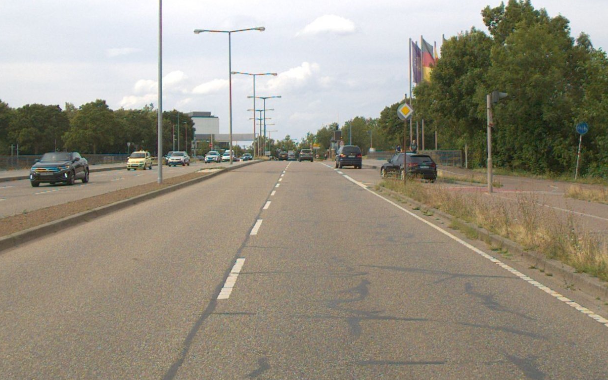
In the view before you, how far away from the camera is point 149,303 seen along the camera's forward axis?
320 inches

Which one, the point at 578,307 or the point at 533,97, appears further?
the point at 533,97

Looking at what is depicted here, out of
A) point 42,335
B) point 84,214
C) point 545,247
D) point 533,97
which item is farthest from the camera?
point 533,97

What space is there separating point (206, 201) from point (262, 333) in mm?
15895

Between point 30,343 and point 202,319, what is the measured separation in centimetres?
157

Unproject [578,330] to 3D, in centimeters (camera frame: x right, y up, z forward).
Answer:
(240, -117, 703)

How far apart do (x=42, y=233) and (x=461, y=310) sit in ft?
26.9

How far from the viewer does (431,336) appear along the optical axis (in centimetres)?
680

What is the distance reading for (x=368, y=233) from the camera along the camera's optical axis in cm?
1456

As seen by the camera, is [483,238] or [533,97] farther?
[533,97]

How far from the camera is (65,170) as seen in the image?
36.0 m

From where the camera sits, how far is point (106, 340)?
21.5 feet

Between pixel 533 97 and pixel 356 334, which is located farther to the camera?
pixel 533 97

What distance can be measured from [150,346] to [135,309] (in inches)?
59.2

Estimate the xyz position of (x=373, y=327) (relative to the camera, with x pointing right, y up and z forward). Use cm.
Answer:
(61, -115, 707)

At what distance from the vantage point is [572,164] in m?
41.3

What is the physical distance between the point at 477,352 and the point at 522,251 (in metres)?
5.43

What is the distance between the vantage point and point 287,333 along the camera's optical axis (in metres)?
6.97

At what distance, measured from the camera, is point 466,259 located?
444 inches

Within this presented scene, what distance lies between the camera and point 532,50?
4241cm

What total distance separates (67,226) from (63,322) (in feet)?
26.4

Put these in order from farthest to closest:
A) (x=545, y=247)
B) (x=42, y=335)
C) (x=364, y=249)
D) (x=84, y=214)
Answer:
(x=84, y=214) → (x=364, y=249) → (x=545, y=247) → (x=42, y=335)

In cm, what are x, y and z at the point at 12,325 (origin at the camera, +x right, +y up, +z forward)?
(-254, -112, 705)
